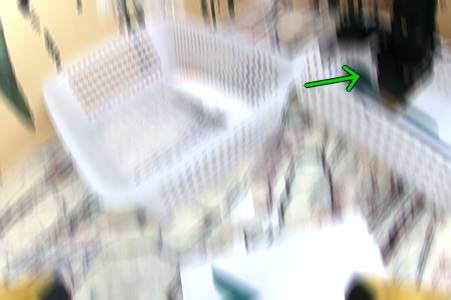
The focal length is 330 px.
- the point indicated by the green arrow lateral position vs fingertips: right by 24.3 centimetres
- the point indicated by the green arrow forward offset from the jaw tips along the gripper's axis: 36.0 centimetres
